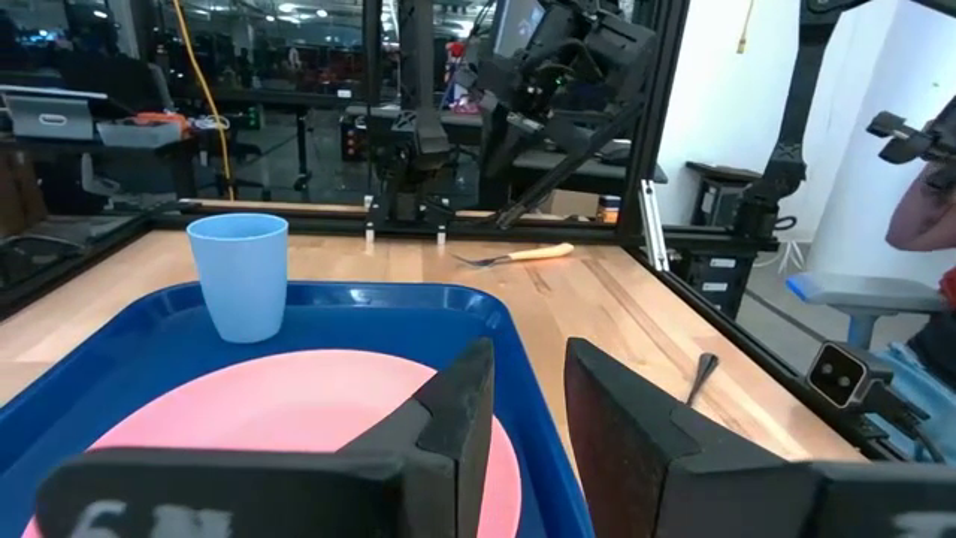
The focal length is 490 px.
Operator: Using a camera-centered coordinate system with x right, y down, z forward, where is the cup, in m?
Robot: [-0.205, 0.014, 0.414]
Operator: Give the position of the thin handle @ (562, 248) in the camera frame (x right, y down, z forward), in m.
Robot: [0.123, -0.037, 0.746]
